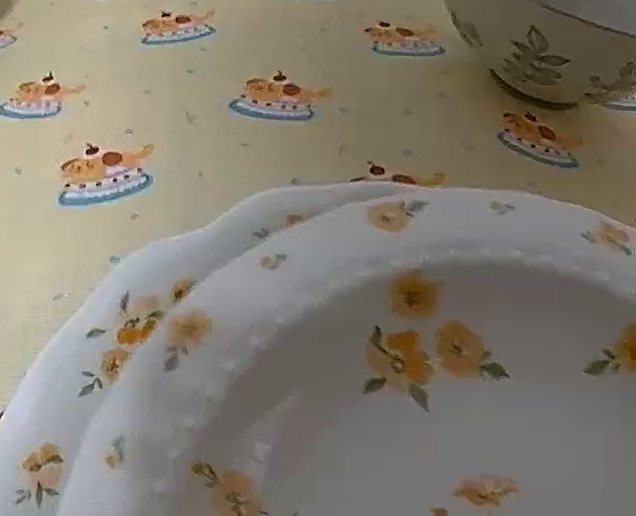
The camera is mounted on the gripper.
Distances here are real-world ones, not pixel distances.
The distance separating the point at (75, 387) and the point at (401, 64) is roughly 0.218 metres.
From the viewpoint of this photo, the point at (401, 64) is 0.283 metres away.
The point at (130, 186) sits 0.227 metres from the camera.
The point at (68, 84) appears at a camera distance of 0.273 metres.
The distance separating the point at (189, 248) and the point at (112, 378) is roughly 0.043 metres.
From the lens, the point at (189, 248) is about 0.161 metres away.
